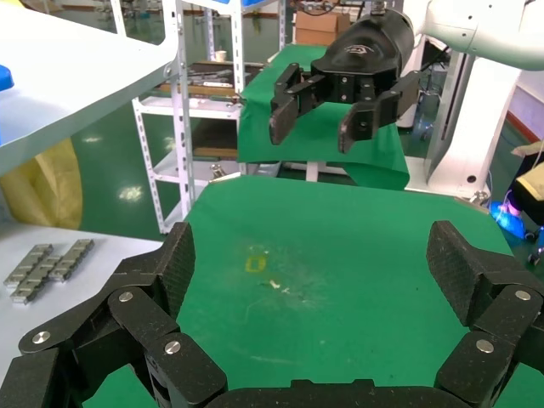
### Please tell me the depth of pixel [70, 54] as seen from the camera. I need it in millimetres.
About 507 mm

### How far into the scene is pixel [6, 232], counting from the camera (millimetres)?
About 829 mm

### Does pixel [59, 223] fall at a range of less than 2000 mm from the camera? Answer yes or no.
Yes

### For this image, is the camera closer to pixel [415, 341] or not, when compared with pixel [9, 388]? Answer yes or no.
No

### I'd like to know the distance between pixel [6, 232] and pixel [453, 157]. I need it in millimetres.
About 1920 mm

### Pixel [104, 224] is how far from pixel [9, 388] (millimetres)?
About 2138 mm

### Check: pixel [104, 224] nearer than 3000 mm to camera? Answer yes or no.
Yes

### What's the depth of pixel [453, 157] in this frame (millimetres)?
About 1923 mm

